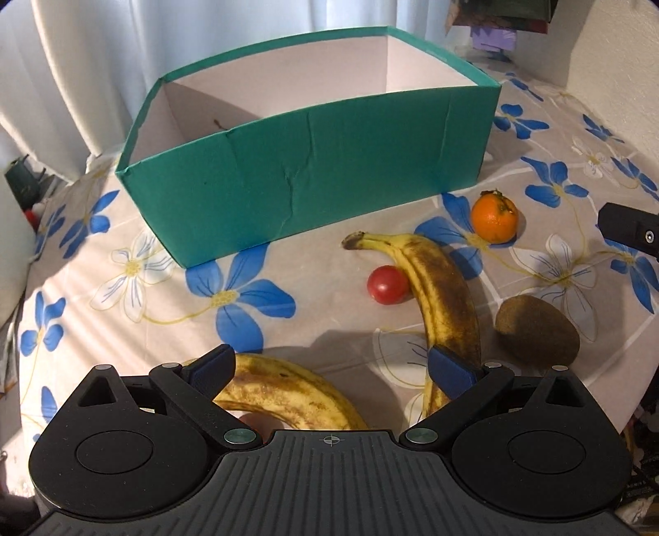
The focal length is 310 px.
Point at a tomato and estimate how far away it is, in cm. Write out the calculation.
Pixel: (387, 285)
Edges: (368, 291), (408, 279)
Apparent size = √((408 − 368)² + (291 − 279)²) = 42 px
Actual size ≈ 2.9 cm
Distance = focal length × actual size / apparent size = 310 × 2.9 / 42 = 21.4 cm
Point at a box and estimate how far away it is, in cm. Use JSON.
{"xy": [313, 173], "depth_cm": 20.5}
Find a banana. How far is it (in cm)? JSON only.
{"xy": [441, 289], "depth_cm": 18.2}
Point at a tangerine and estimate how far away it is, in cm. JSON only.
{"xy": [493, 215], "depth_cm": 21.2}
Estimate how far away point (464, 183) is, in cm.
26.4
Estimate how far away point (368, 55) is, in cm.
31.9
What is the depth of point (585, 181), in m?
0.274
